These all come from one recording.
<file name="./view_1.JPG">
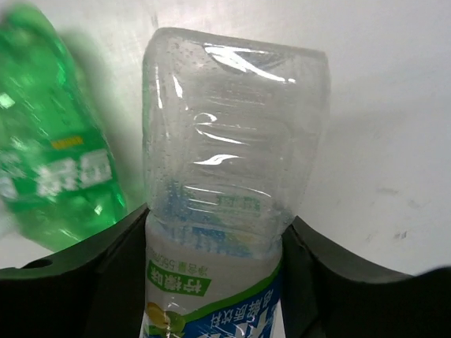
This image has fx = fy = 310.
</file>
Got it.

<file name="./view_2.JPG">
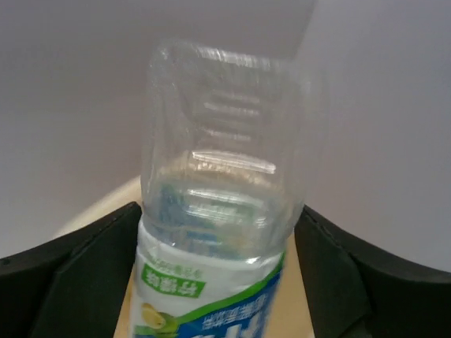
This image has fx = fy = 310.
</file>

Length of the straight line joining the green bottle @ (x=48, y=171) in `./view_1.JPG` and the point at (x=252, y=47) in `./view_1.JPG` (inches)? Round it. 5 inches
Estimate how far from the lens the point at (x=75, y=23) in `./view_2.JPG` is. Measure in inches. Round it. 9 inches
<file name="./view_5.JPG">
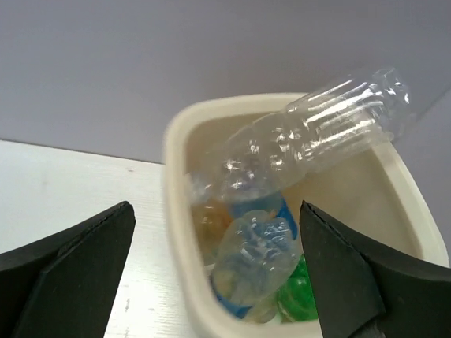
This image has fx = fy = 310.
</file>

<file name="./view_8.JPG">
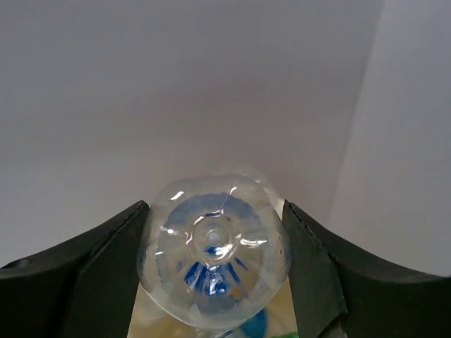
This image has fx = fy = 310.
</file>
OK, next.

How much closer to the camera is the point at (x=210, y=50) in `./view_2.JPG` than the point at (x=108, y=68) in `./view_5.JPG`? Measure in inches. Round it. 3 inches
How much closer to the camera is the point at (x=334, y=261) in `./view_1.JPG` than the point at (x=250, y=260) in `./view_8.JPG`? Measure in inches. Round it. 2 inches
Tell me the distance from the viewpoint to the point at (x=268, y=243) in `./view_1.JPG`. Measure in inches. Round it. 4 inches
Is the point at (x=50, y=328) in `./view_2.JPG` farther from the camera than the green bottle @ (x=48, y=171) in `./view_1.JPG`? no
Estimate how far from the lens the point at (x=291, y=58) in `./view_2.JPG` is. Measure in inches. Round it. 14 inches
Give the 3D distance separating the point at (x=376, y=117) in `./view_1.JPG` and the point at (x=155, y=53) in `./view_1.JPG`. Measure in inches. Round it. 6 inches
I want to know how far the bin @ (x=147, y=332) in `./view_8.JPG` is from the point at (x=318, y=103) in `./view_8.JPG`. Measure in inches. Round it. 12 inches
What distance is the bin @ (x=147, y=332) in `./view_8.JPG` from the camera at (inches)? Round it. 12 inches
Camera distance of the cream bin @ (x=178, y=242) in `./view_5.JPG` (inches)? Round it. 8 inches
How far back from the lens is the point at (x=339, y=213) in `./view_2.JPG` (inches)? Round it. 15 inches
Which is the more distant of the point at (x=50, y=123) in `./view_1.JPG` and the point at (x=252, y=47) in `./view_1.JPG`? the point at (x=252, y=47) in `./view_1.JPG`
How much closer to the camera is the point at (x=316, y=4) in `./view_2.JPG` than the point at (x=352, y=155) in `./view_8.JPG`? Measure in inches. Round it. 3 inches
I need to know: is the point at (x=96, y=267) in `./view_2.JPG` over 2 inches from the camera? yes
